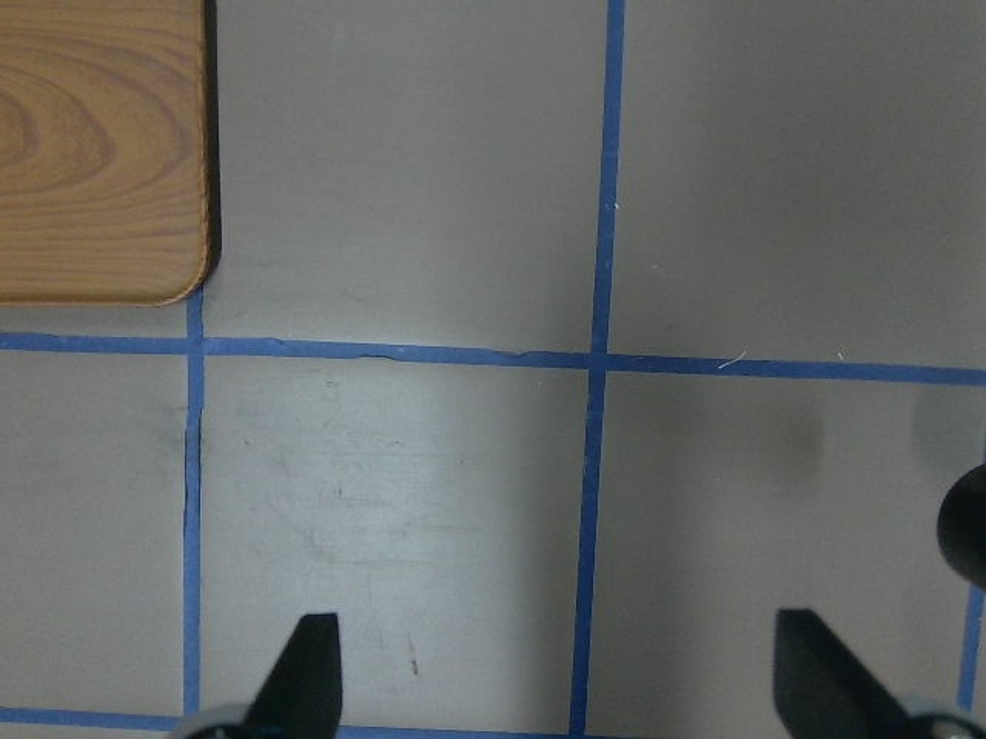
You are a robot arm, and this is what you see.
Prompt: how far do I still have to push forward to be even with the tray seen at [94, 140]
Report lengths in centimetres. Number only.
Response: 27.3

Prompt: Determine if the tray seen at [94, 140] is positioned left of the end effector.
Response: yes

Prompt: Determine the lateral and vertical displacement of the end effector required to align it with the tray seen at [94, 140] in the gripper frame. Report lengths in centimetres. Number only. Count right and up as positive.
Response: [-24.8, 16.5]

